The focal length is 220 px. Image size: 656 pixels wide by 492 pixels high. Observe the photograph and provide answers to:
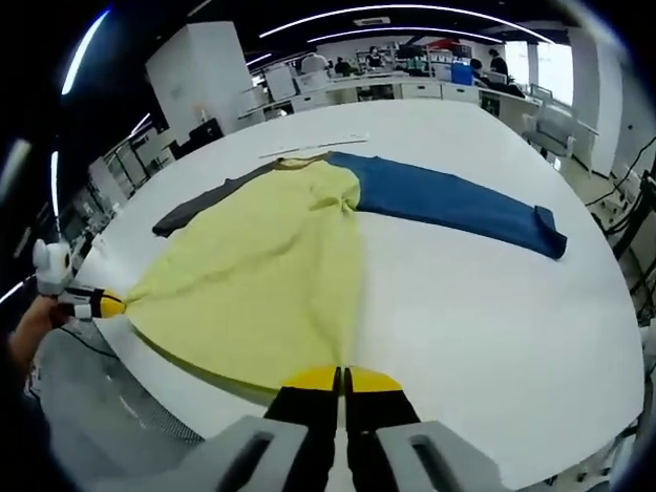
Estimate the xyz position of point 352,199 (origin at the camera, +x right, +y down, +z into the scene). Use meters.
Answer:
(0.030, -0.059, 0.276)

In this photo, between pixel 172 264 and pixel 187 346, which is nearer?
pixel 187 346

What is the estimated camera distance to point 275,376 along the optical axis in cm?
13.9

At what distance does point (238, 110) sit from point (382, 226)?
2.994m

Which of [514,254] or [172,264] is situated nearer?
[514,254]

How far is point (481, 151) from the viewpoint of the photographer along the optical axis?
338 mm

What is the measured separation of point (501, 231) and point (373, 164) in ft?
0.747

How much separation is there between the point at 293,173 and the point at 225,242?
0.161 metres

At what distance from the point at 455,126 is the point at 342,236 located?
50.0 cm

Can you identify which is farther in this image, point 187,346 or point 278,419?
point 187,346

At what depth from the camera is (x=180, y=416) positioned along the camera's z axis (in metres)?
0.140

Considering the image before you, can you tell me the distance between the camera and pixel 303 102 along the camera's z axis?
1.988m

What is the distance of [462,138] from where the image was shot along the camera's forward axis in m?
0.389

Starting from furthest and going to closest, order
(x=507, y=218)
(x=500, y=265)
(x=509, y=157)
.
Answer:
(x=509, y=157) → (x=507, y=218) → (x=500, y=265)

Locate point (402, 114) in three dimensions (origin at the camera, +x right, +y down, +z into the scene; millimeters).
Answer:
(224, -413, 574)

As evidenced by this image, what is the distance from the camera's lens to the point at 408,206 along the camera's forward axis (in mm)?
254

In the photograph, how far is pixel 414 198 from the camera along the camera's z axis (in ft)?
0.863

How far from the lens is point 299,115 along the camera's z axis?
0.853 metres

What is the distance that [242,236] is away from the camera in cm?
27.6

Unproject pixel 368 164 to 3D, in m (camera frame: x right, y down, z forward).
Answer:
(0.067, -0.138, 0.349)

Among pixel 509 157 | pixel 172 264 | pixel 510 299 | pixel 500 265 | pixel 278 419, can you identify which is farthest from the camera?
pixel 509 157

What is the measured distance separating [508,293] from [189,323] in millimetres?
315

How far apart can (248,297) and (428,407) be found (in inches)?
7.26
